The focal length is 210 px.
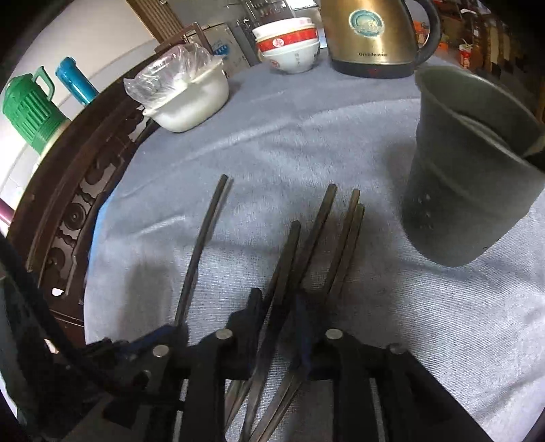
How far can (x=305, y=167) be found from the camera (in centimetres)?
18.4

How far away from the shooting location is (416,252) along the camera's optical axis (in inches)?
4.67

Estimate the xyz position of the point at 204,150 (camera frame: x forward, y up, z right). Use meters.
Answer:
(0.265, 0.127, -0.100)

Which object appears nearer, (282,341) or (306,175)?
(282,341)

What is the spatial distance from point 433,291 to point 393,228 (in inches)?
2.08

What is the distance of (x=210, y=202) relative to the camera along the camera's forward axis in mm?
208

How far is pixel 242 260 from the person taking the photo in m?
0.162

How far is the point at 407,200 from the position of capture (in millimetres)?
117

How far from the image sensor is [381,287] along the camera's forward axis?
118 mm

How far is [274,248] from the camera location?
0.157 metres

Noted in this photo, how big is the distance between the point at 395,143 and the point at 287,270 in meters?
0.157

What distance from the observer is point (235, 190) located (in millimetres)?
201

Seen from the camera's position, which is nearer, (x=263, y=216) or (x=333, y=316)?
(x=333, y=316)

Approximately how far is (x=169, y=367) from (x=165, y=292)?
0.133 meters

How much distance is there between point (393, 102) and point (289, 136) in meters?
0.145

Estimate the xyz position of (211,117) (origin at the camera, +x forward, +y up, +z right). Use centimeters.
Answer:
(31.9, 22.1, -11.6)

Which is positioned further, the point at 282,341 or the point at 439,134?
the point at 282,341
